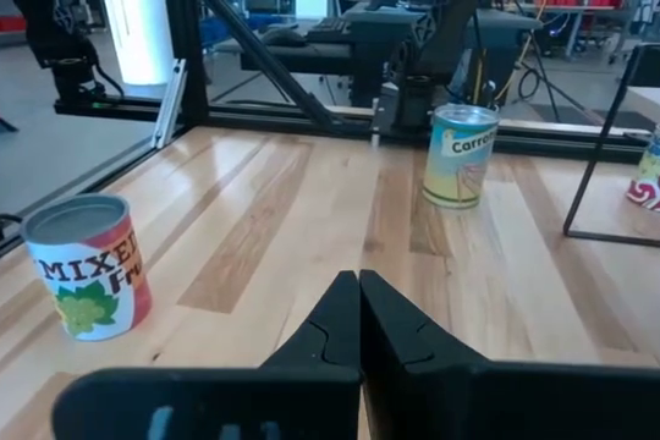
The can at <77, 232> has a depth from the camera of 9.9 inches.
